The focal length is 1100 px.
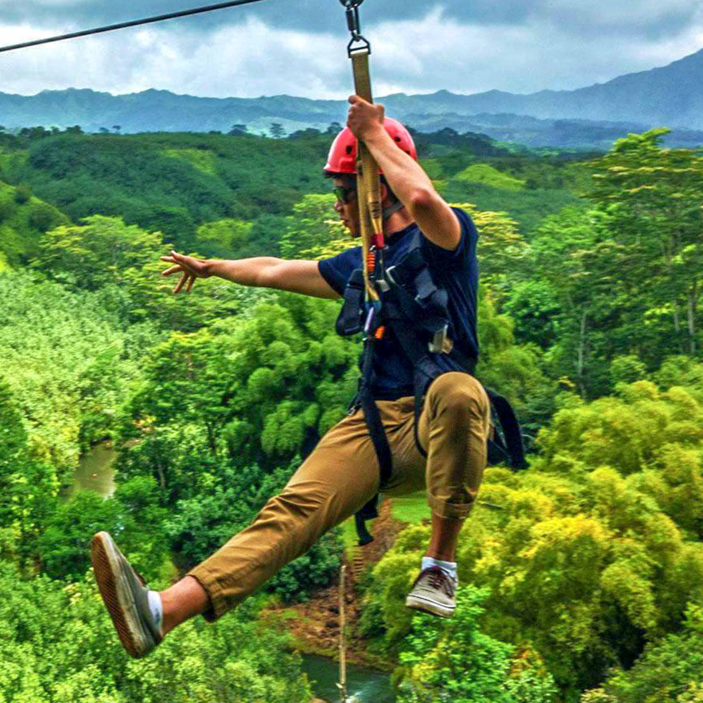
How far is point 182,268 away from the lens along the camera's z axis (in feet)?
13.1

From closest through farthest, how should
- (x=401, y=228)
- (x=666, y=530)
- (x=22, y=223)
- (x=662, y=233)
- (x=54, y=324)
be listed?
(x=401, y=228) < (x=666, y=530) < (x=662, y=233) < (x=54, y=324) < (x=22, y=223)

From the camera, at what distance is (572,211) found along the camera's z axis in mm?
43950

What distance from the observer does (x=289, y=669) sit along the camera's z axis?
18.5 metres

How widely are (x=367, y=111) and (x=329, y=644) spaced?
65.8ft

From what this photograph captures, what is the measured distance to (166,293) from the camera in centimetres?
4350

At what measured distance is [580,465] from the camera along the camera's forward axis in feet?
58.9

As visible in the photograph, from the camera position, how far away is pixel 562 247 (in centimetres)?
3185

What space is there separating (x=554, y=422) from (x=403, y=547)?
3.92 m

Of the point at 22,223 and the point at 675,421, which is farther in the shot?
the point at 22,223

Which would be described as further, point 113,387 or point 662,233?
point 113,387

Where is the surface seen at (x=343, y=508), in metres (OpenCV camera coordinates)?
(-0.02, 0.46, 3.23)

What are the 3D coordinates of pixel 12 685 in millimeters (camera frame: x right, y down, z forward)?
(-5181, 5106, 16971)

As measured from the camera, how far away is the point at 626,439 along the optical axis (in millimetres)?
17843

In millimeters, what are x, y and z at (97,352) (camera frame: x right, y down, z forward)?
(-8286, 38, 36016)

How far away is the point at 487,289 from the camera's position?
3239 centimetres

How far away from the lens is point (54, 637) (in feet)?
60.4

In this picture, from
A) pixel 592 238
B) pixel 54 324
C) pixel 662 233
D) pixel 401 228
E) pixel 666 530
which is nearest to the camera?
pixel 401 228

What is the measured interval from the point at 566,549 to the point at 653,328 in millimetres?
12012

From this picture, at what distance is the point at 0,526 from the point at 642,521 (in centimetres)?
1245

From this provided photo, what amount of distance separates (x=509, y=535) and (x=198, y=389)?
1196 centimetres

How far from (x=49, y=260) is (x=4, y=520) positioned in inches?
1210
